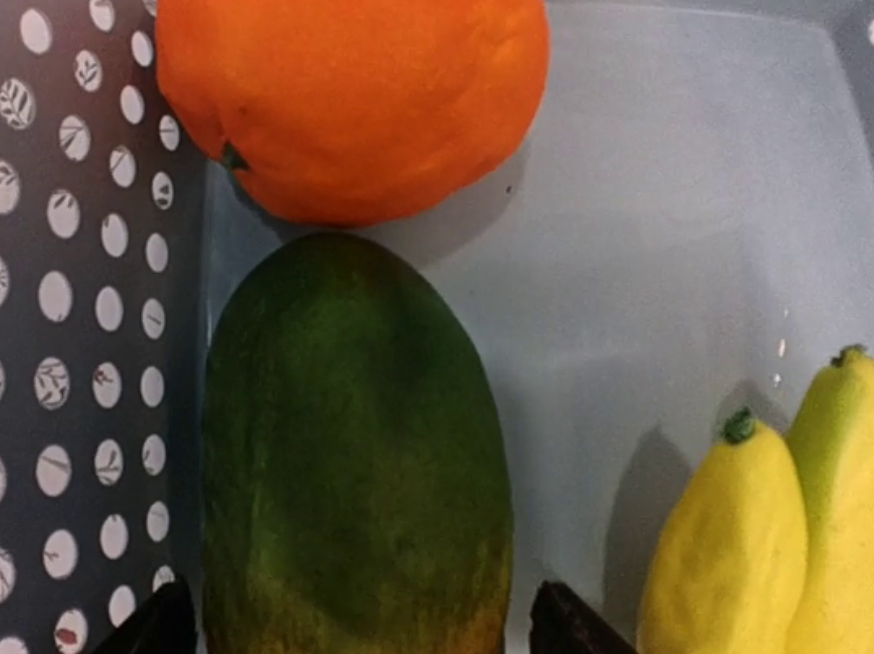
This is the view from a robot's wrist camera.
Q1. Moving the basket at (57, 356) horizontally to reach the orange at (350, 72): right or left?
(1) left
(2) right
A1. 2

Q2. gripper left or right of the bananas?
(1) right
(2) left
A2. 2

Q3. in the picture, is the basket at (57, 356) down or up relative to the orange at (350, 72)?
(1) up
(2) down
A3. 2

Q4. Image question: is the bananas up or down from the basket at (57, 356)?
(1) up
(2) down
A4. 2

